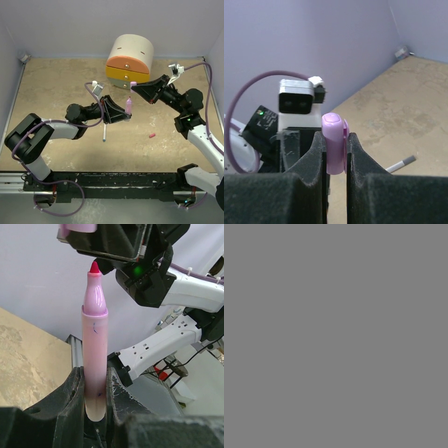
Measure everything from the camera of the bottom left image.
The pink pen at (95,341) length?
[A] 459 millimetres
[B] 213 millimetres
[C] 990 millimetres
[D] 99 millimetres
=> [D]
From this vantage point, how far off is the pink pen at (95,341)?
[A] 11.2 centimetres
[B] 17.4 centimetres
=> [A]
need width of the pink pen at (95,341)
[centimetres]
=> 1.4 centimetres
